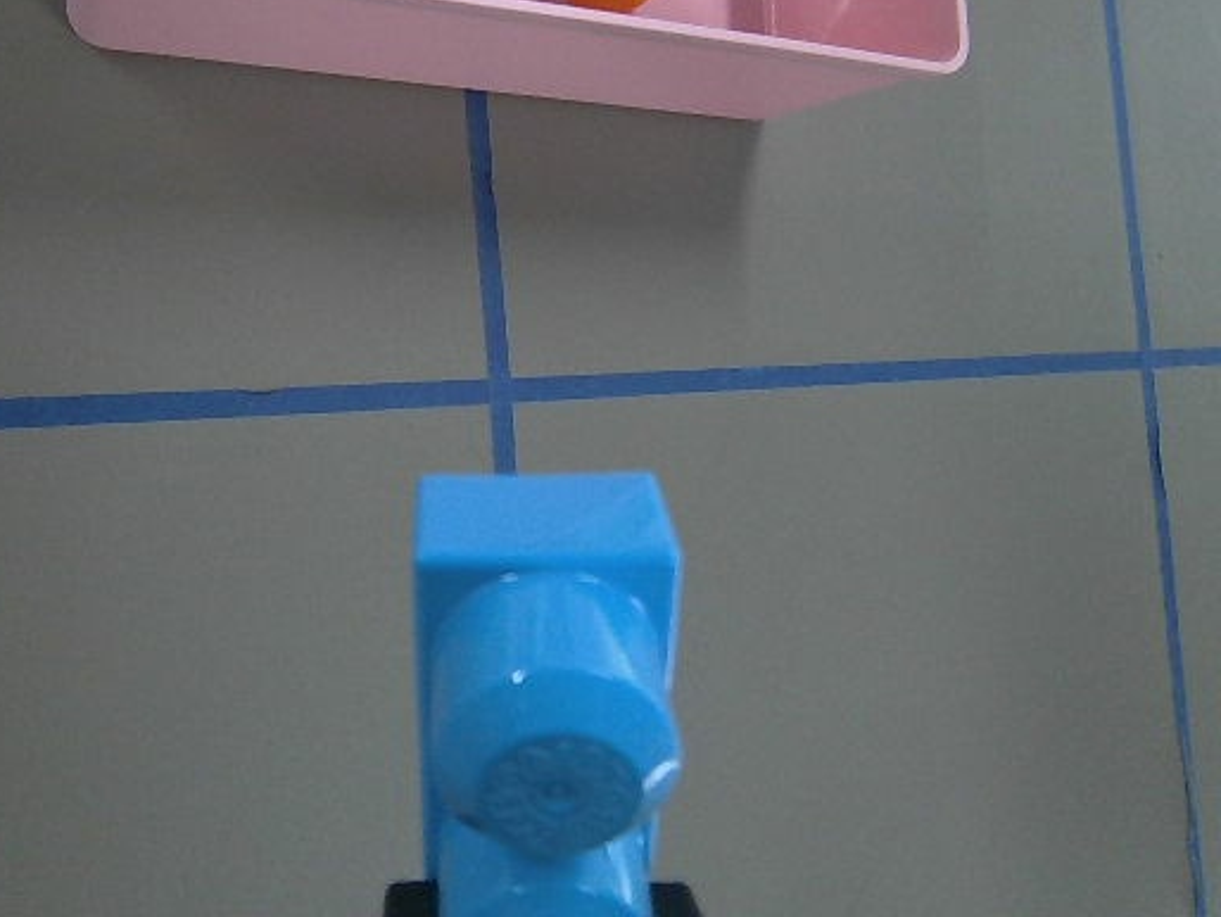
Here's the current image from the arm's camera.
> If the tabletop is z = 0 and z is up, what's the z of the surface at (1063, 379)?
approx. 0.0 inches
